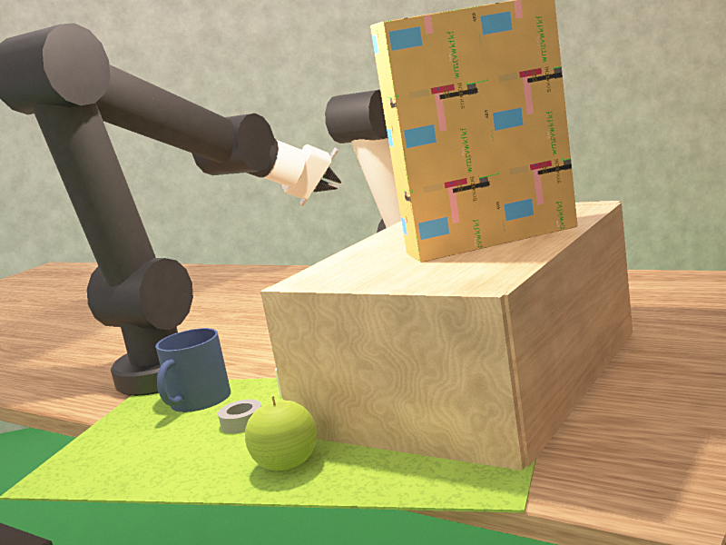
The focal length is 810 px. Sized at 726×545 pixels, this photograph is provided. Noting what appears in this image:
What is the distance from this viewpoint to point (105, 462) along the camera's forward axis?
0.943m

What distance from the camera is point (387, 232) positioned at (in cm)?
107.4

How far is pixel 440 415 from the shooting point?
80.5 cm

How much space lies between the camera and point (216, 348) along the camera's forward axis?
41.50 inches

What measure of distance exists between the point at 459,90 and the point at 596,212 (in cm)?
24.9

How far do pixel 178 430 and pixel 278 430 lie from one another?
0.231 metres

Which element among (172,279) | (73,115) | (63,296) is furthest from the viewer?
(63,296)

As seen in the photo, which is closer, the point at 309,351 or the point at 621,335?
the point at 309,351

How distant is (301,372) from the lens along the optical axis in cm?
89.1

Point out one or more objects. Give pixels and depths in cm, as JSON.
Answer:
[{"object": "mug", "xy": [191, 371], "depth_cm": 103.3}, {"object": "box", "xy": [476, 125], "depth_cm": 87.4}]

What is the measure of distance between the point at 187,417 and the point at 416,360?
1.225 ft

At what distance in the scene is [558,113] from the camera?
89.4 centimetres

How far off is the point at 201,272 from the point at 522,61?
3.679ft

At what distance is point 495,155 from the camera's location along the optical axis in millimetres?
887

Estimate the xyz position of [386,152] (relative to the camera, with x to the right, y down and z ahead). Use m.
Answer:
(0.035, -0.180, 1.218)

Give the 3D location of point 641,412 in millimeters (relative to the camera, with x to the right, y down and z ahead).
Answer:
(290, 146, 848)

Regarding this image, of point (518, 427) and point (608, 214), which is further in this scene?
point (608, 214)

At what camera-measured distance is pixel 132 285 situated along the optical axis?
1097 millimetres
